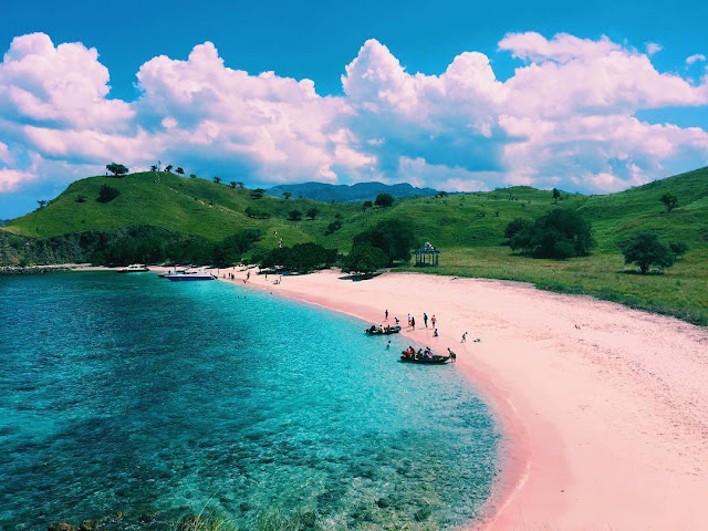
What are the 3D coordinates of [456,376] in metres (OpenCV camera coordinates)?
(8.39, 9.12, 34.66)

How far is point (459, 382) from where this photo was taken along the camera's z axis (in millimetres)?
33344

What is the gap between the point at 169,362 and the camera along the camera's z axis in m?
40.8

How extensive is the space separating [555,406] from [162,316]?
55021 mm

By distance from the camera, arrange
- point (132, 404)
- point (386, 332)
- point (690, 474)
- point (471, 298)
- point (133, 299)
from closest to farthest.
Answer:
point (690, 474) < point (132, 404) < point (386, 332) < point (471, 298) < point (133, 299)

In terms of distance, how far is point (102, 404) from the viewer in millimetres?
30562

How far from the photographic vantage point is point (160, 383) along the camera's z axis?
115 feet

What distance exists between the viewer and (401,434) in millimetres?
25406

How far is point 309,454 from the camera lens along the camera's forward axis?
23391 millimetres

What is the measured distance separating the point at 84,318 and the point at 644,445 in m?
68.1

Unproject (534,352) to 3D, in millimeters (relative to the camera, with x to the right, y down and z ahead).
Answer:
(16281, 7817, 38031)

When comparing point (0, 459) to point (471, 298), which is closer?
point (0, 459)

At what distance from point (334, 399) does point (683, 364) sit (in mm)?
26140

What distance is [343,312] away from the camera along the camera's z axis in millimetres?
64062

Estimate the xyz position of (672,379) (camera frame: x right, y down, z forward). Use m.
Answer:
(21.90, 7.88, 29.09)

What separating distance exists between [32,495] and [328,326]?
36792mm

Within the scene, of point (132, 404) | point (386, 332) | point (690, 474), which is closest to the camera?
point (690, 474)

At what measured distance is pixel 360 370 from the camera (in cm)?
3753

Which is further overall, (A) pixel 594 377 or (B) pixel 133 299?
(B) pixel 133 299

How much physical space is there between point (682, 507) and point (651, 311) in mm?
36542

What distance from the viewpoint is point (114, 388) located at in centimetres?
3366

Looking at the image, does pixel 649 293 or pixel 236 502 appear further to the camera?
pixel 649 293

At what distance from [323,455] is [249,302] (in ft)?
179
